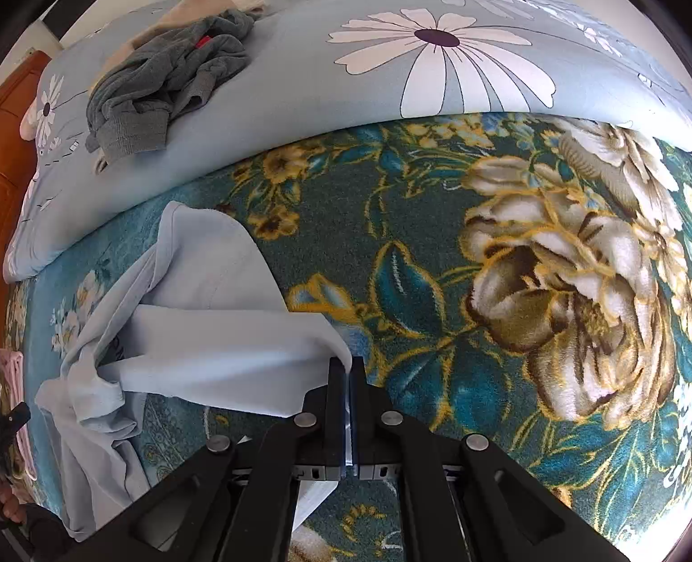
In this image, the depth of the surface at <453, 293> is roughly 15 cm.
The camera is separated from the surface at <389, 129> by 20 cm.
The camera is separated from the surface at <158, 163> by 20 cm.
From the look of it, the surface at <182, 368> is 13 cm from the camera.
The surface at <390, 132> lies at roughly 19 cm from the camera.
Checking the surface at <554, 425> against the surface at <371, 183>, the farther from the camera turns out to be the surface at <371, 183>.
The actual distance between the surface at <371, 183> and the surface at <390, 132> is close to 5 cm.
